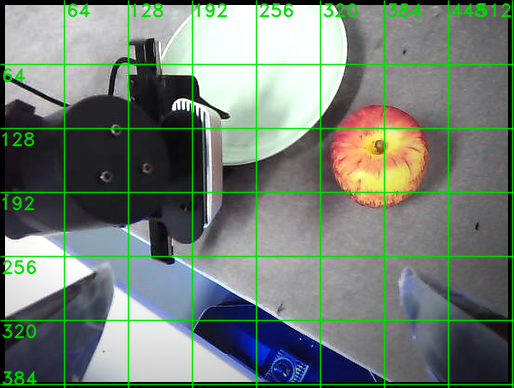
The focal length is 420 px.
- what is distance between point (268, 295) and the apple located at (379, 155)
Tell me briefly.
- Straight line: 6 inches.
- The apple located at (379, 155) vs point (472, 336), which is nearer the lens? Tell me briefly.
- point (472, 336)
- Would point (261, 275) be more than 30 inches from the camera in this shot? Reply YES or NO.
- NO
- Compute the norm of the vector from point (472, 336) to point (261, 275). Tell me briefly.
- Straight line: 11 inches.
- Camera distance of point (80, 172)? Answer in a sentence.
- I'd say 7 inches.
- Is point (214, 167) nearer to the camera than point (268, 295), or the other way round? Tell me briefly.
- Should be point (214, 167).
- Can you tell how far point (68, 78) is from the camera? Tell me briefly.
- Approximately 21 inches.
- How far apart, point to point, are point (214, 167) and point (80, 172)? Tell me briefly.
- 3 inches
